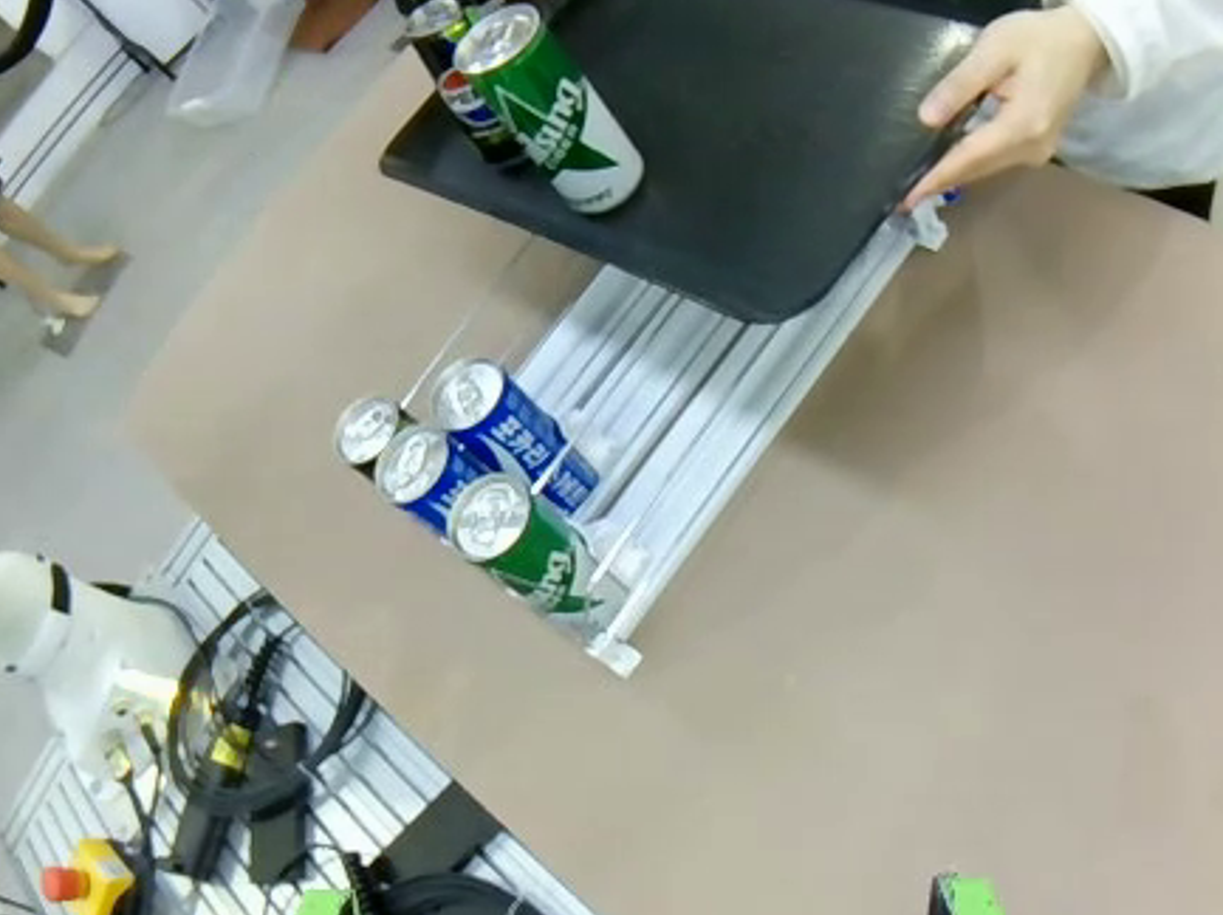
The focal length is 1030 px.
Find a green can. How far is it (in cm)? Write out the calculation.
Pixel: (506, 529)
Opposite edges: (503, 583), (557, 514)
Span in pixels = √((557 − 503)² + (583 − 514)²) = 88 px
Real span ≈ 4.9 cm
Depth = focal length × real span / span in pixels = 1030 × 4.9 / 88 = 57.4 cm
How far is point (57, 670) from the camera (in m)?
0.880
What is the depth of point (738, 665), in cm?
62.4
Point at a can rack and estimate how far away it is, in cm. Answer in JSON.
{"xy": [662, 388], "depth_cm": 71.3}
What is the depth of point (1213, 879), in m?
0.474
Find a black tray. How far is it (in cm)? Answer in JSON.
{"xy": [764, 60], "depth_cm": 60.1}
